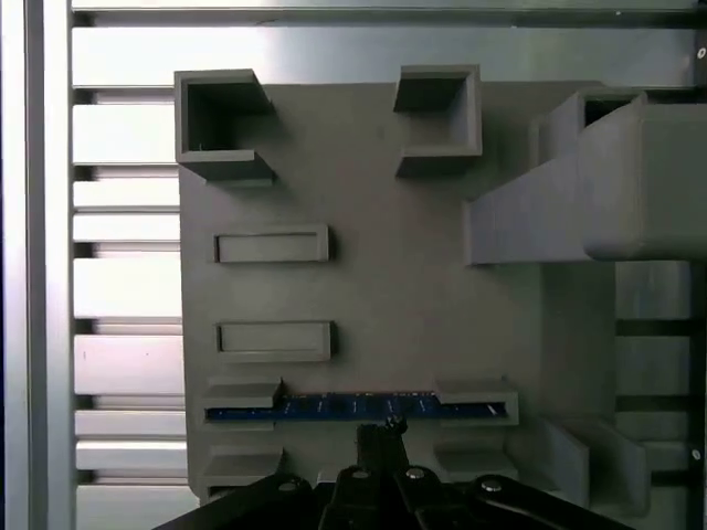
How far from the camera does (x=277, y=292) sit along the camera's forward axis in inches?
8.54

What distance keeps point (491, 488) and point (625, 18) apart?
0.24 m

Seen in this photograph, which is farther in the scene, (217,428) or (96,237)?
(96,237)

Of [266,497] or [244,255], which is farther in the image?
[244,255]

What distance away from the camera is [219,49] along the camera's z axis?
0.731 ft

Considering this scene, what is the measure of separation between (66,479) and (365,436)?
0.590ft

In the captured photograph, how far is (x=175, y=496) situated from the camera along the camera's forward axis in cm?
22.6

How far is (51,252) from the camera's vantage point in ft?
0.74

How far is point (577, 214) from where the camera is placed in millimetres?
99

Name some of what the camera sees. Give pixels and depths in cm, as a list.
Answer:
- grey holder block [366, 287]: 21.7 cm

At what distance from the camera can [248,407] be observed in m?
0.20

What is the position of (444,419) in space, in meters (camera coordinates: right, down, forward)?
(0.041, 0.066, 0.194)

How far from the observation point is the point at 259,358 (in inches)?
8.15

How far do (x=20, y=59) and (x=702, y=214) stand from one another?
293 mm

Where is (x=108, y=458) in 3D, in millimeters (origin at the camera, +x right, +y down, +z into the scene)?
(-128, 99, 227)

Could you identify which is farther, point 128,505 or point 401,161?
point 128,505

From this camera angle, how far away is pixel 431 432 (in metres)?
0.22

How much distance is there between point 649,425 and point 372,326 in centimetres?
15.5
